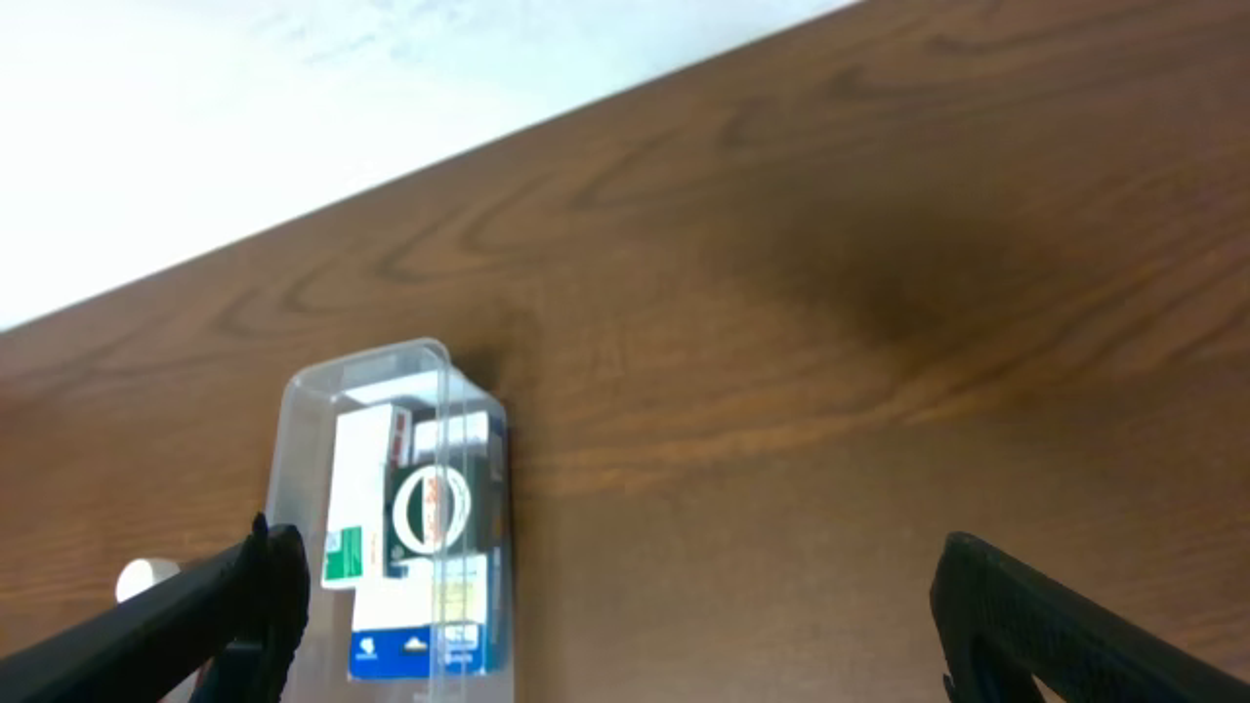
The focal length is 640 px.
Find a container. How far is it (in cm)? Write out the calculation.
Position in the image: (401, 373)
Edge pixels: (292, 524), (508, 520)
Span in the image = sqrt((508 - 292)^2 + (524 - 520)^2) = 216 px
Physical span ≈ 14.2 cm
Distance = focal length * physical span / span in the image = 640 * 14.2 / 216 = 42.1 cm
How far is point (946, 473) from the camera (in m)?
0.368
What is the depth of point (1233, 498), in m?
0.319
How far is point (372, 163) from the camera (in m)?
0.605
